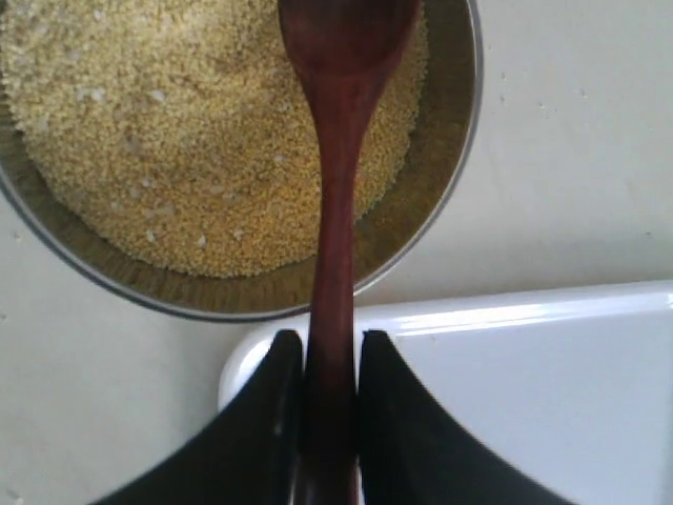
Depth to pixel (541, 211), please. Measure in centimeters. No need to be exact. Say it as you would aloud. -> Twenty-five centimetres
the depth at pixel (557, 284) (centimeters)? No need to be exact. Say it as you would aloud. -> Twenty-five centimetres
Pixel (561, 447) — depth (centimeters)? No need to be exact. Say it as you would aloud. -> Twenty-seven centimetres
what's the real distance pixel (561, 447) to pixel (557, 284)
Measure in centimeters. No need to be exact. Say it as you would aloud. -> Nine centimetres
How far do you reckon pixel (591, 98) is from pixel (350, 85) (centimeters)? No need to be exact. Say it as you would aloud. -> Sixteen centimetres
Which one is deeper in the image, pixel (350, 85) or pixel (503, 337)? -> Pixel (503, 337)
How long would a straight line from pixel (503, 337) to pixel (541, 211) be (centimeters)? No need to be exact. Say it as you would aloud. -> Six centimetres
